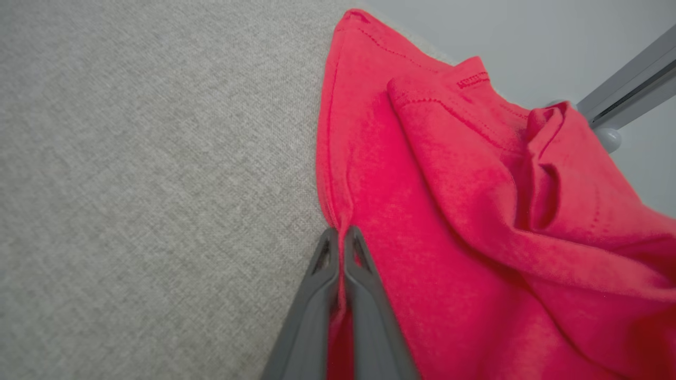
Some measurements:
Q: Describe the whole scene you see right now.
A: A grey two-fingered gripper is closed on the edge of a bright red piece of cloth with stitched hems. The cloth lies partly bunched up on the right, beside a plain grey textured surface on the left. A slanting grey bar shows at the upper right against a pale background.
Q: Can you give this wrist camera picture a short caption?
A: Gripper pinching red fabric
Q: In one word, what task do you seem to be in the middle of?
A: Folding
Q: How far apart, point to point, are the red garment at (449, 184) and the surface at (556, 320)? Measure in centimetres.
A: About 7 cm.
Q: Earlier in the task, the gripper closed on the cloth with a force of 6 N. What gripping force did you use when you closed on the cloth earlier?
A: 6 N
